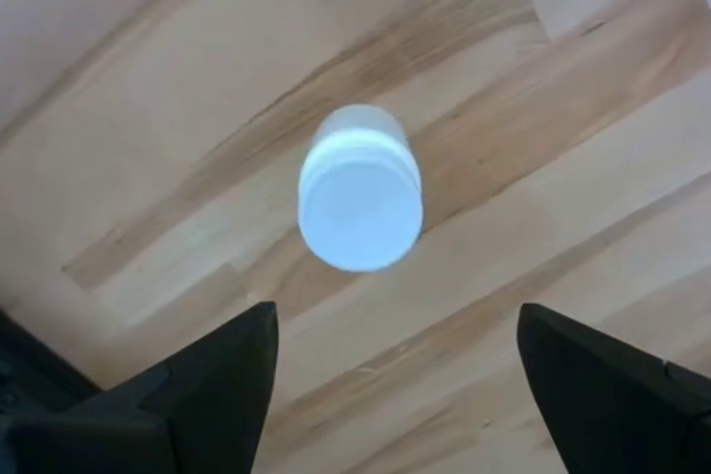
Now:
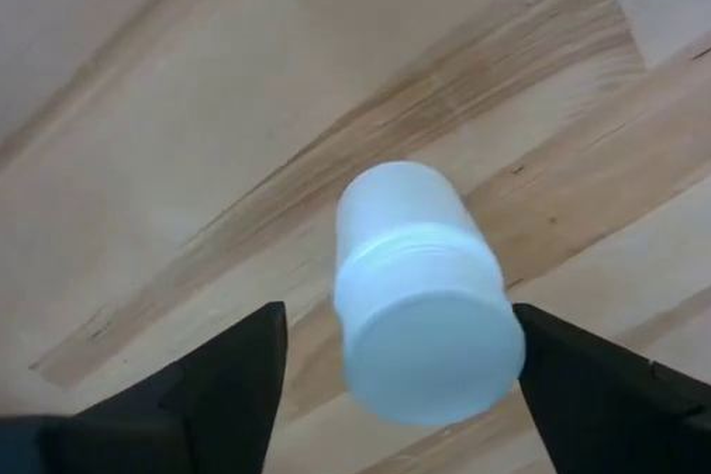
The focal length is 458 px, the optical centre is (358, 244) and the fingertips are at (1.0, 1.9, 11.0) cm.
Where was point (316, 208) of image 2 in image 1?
[295, 141]
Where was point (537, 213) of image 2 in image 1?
[469, 154]
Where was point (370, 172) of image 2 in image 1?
[338, 111]
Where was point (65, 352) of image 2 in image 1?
[92, 256]
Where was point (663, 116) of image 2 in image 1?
[565, 78]
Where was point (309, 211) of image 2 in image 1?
[290, 143]
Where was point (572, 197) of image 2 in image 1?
[497, 141]
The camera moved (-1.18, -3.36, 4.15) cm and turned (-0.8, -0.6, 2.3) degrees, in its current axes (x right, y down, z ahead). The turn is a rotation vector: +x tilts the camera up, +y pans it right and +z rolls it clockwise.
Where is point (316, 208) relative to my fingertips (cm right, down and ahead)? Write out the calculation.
In image 1: (295, 141)
Lens distortion: small
Without the rotation = (295, 141) rotated by (0.8, 0.6, -2.3) degrees = (295, 137)
Parallax in y = 137 - 208 = -71 px
Pixels from centre = 137 - 244 = -107 px
Depth = (focal length * move down - pixels from centre * move ahead) / parallax = (458 * (-3.36) - (-107) * 4.15) / (-71) = (-1538.88 - (-444.05)) / (-71) = -1094.83 / (-71) = 15.4 cm
Right of the camera = (x - centre x) * depth / focal length = (316 - 358) * 15.4 / 458 = -1.4 cm
Down from the camera = (y - centre y) * depth / focal length = (208 - 244) * 15.4 / 458 = -1.2 cm
From the fingertips = (right, down, depth) - fingertips = (-1.4, -1.2, 15.4) - (1.0, 1.9, 11.0) = (-2.4, -3.1, 4.4) cm
Is that point where the fingertips would close? no
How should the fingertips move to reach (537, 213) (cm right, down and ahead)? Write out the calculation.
In image 1: (469, 154)
Lens distortion: small
Without the rotation = (469, 154) rotated by (0.8, 0.6, -2.3) degrees = (471, 143)
Parallax in y = 143 - 213 = -70 px
Pixels from centre = 143 - 244 = -101 px
Depth = (focal length * move down - pixels from centre * move ahead) / parallax = (458 * (-3.36) - (-101) * 4.15) / (-70) = (-1538.88 - (-419.15)) / (-70) = -1119.73 / (-70) = 16.0 cm
Right of the camera = (x - centre x) * depth / focal length = (537 - 358) * 16.0 / 458 = 6.3 cm
Down from the camera = (y - centre y) * depth / focal length = (213 - 244) * 16.0 / 458 = -1.1 cm
From the fingertips = (right, down, depth) - fingertips = (6.3, -1.1, 16.0) - (1.0, 1.9, 11.0) = (5.3, -3.0, 5.0) cm
Is that point where the fingertips would close? no
